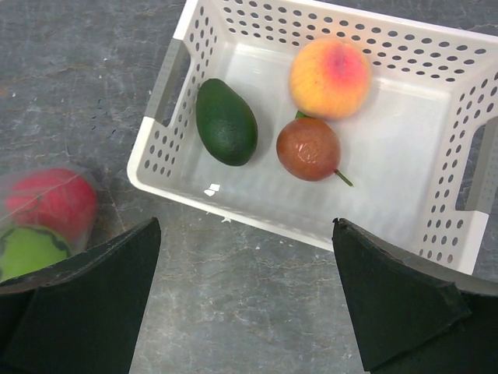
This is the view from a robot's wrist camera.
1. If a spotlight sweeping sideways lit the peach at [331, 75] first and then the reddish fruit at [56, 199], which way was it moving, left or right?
left
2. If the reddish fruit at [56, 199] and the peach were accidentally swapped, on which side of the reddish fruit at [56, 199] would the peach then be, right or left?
left
